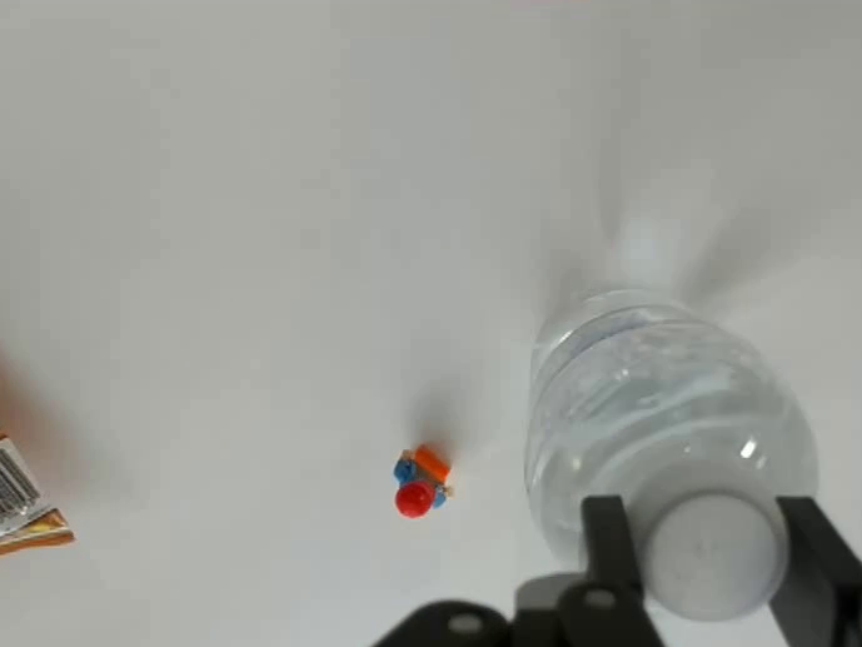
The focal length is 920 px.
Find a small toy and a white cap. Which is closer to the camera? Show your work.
Small toy: pixel (422, 469), depth ≈ 34.0 cm
White cap: pixel (711, 545), depth ≈ 16.5 cm
Comparison: 16.5 < 34.0
Closer to the camera: white cap
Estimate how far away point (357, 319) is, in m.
0.344
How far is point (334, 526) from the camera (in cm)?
37.1
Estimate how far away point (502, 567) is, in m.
0.374
